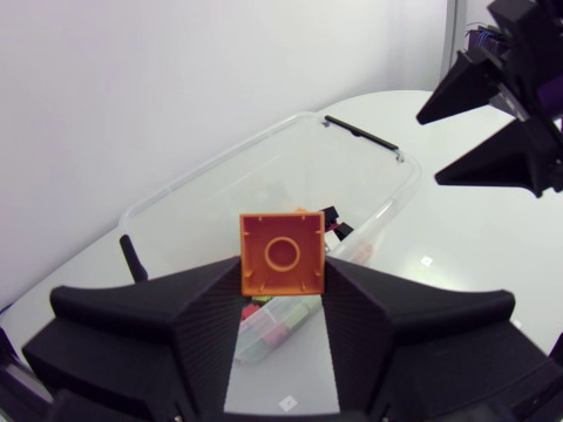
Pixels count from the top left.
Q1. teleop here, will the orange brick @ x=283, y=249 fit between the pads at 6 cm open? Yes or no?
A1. Yes.

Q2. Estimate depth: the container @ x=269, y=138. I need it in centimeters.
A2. 33.2 cm.

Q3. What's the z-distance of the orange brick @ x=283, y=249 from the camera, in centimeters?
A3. 10.2 cm.

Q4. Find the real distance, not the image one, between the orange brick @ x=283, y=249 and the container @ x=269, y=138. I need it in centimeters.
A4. 24.7 cm.

